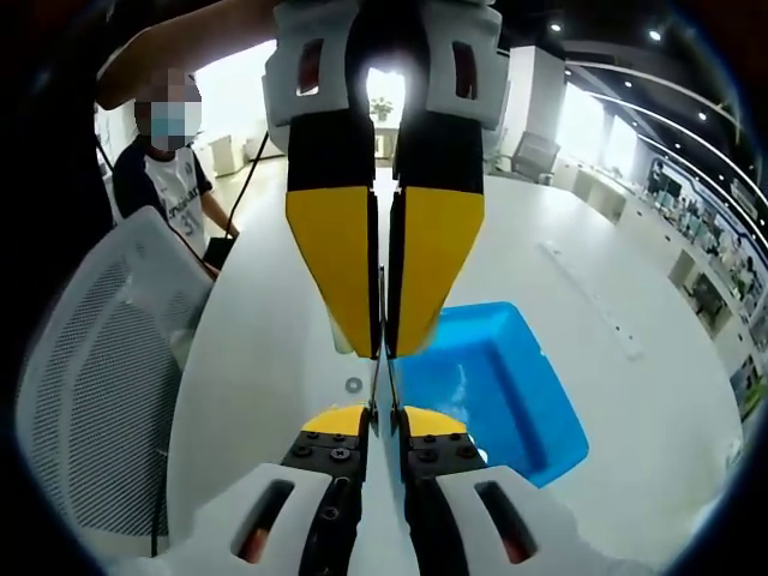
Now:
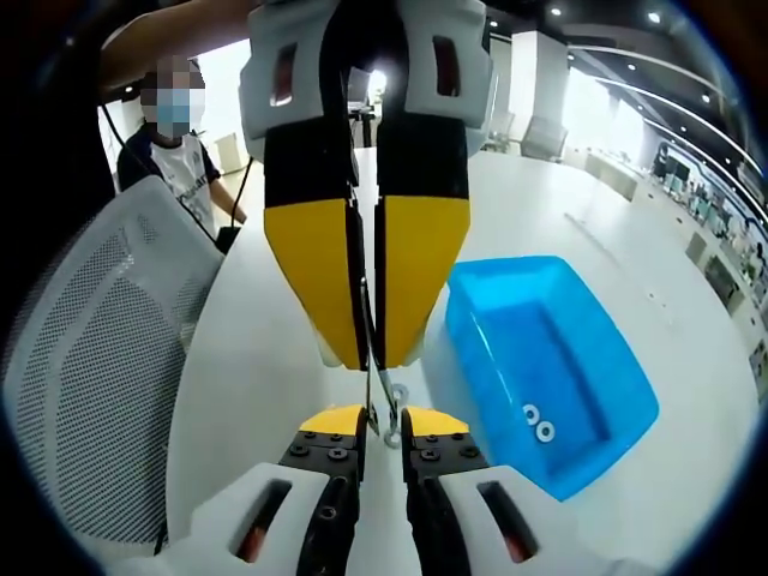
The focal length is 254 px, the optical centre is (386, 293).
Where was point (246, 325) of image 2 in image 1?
[233, 352]
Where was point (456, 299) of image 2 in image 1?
hidden
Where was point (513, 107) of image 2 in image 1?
[506, 121]
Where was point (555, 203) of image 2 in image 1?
[531, 232]
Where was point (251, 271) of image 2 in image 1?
[237, 300]
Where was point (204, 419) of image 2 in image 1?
[199, 430]
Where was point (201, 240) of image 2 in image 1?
[192, 267]
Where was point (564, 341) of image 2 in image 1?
[511, 379]
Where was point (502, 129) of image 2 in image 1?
hidden
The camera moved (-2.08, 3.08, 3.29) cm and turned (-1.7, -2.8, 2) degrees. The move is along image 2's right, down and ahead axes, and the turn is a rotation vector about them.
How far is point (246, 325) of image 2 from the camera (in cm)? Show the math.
In image 1: (233, 352)
Lens distortion: too large to triangulate
Depth by eye ~ 20.3 cm
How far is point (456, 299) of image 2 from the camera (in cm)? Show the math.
In image 1: hidden, so can't triangulate
Depth by eye ~ 16.9 cm
